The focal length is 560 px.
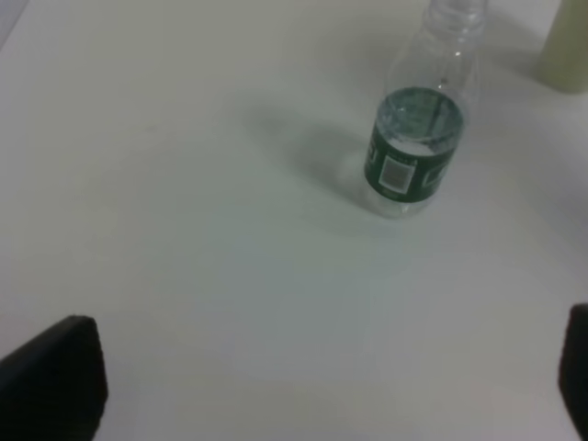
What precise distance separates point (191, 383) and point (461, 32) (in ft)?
0.813

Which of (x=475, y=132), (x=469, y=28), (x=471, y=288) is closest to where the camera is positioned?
(x=469, y=28)

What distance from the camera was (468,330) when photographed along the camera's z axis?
357mm

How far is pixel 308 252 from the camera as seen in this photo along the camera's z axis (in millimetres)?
389

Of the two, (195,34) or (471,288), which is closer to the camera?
(471,288)

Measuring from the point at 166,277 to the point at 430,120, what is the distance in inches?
7.72

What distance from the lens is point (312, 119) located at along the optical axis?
47.5 cm

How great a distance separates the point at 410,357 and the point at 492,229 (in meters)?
0.126

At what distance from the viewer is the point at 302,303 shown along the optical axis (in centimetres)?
36.4

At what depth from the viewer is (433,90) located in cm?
32.9

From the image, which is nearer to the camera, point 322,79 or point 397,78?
point 397,78

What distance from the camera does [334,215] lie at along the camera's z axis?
0.411 m

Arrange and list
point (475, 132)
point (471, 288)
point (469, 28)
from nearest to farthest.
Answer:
point (469, 28) → point (471, 288) → point (475, 132)

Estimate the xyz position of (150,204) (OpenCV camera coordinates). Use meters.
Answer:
(-0.104, -0.009, 0.410)

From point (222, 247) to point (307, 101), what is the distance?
16.9 centimetres

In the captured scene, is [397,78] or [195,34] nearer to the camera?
[397,78]

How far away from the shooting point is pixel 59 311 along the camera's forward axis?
35.2 centimetres

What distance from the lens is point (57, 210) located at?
40.3 cm

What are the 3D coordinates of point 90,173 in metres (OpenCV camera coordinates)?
(-0.154, -0.033, 0.427)

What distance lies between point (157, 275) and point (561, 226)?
0.957ft

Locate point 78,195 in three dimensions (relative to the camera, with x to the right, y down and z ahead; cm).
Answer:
(-15.7, -1.6, 41.3)

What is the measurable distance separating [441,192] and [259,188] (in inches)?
5.49

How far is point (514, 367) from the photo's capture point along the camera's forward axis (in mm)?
343
